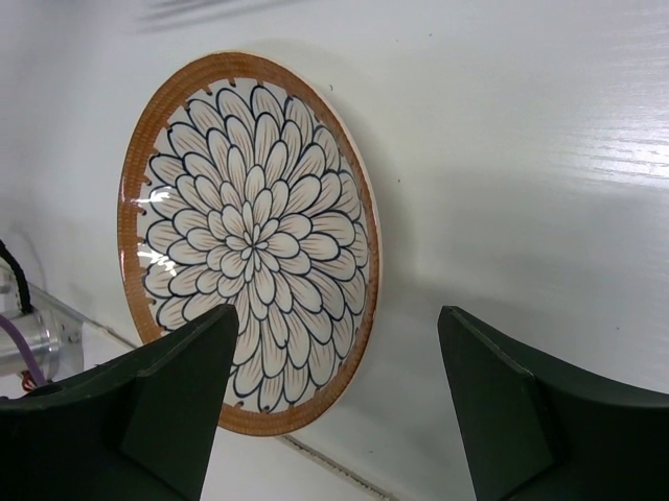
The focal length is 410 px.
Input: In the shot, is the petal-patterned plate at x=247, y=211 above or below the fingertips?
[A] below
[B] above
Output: [B]
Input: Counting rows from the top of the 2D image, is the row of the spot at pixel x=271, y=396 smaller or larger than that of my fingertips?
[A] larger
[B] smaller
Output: [A]
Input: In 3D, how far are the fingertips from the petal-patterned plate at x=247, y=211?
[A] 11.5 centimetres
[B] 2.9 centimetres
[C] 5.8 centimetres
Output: [A]
